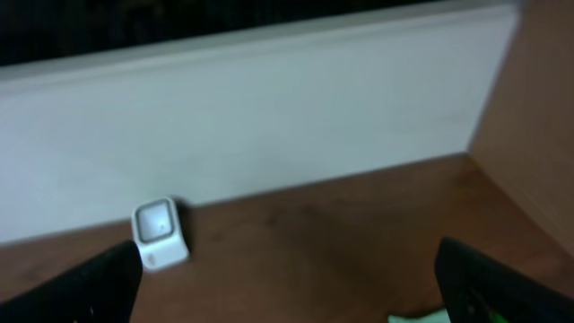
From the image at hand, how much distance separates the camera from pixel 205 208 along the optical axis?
728 mm

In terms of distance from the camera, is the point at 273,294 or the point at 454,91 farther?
the point at 454,91

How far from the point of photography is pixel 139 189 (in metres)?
0.66

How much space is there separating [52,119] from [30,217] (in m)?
0.28

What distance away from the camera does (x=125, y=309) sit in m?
0.09

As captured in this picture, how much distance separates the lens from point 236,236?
25.90 inches

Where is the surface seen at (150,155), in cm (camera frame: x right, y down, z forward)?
(-28.0, -1.0, 60.4)

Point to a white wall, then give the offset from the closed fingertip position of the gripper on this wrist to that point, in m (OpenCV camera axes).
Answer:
(268, 117), offset (-0.032, -0.124, 0.505)

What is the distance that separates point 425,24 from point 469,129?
0.34 metres

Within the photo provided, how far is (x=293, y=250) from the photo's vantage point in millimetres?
619

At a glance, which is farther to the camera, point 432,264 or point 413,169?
point 413,169

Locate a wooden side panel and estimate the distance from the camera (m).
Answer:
(538, 117), 0.555 m

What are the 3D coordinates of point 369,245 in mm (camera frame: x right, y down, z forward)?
(180, 179, 611)

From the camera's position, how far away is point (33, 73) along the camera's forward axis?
1.564 ft

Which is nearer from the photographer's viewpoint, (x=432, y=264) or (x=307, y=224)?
(x=432, y=264)

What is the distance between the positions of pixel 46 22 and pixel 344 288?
2.385 ft

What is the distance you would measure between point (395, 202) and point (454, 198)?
0.14 m

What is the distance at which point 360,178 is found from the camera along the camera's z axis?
0.75 metres

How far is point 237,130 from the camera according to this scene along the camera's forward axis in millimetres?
606
